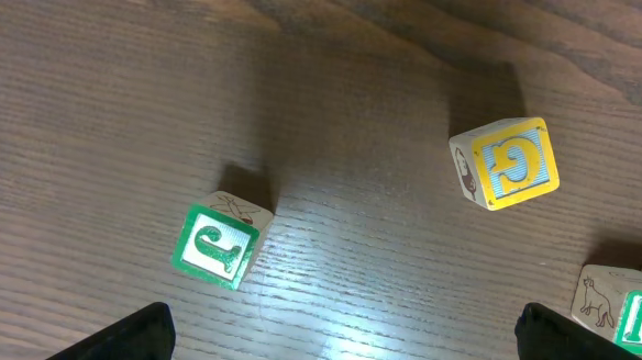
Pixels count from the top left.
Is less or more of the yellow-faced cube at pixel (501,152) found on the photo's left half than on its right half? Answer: less
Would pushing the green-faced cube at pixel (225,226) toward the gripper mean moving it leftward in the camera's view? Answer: no
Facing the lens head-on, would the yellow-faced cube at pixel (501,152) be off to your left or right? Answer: left
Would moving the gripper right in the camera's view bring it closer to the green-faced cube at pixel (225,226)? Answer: no
